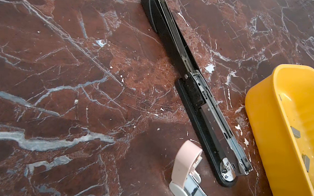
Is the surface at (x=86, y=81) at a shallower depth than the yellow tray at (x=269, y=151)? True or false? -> true
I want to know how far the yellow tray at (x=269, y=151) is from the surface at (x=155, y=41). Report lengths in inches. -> The actual distance between the yellow tray at (x=269, y=151) and the surface at (x=155, y=41) is close to 8.7 in.
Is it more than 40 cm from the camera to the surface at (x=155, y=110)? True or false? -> false
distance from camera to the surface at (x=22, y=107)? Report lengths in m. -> The range from the camera to the surface at (x=22, y=107) is 0.178 m.
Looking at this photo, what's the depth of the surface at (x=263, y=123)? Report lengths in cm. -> The distance between the lens and the surface at (x=263, y=123) is 26.6 cm.
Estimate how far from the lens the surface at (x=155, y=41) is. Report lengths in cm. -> The range from the camera to the surface at (x=155, y=41) is 27.7 cm.
